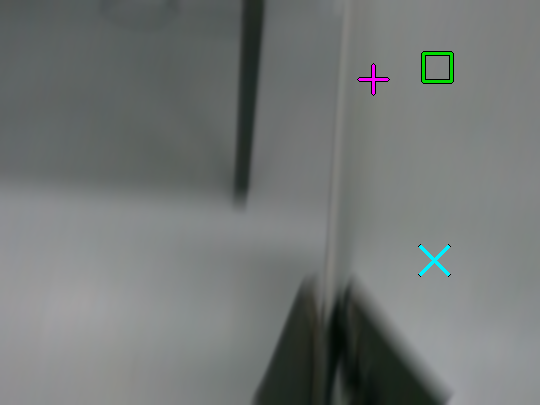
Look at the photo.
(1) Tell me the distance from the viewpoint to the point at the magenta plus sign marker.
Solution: 5.1 inches
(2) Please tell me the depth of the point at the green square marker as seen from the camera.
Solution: 5.1 inches
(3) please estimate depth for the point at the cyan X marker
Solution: 4.4 inches
